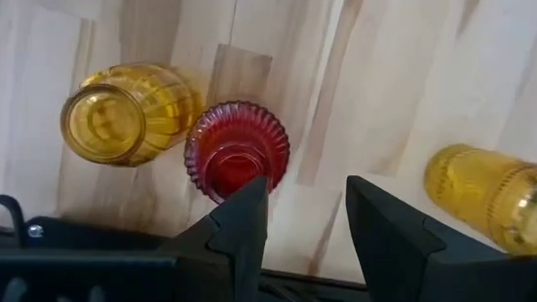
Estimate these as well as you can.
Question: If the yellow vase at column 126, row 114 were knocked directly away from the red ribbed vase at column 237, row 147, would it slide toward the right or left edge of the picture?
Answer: left

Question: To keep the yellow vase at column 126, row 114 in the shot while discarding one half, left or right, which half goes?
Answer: right

